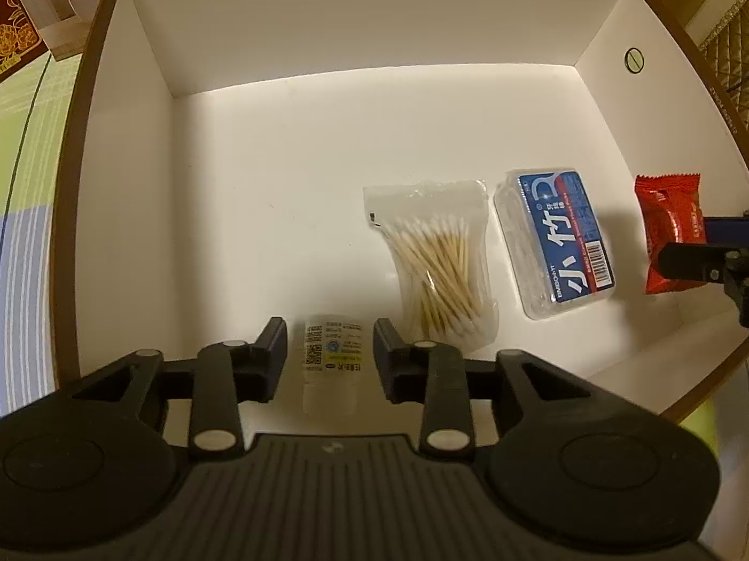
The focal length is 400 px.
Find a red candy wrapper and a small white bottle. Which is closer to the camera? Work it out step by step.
Red candy wrapper: at (670, 207), depth: about 15.5 cm
Small white bottle: at (332, 338), depth: about 17.9 cm
Comparison: 15.5 < 17.9
Answer: red candy wrapper
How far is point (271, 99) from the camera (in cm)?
25.2
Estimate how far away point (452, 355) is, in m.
0.093
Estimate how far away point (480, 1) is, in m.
0.213
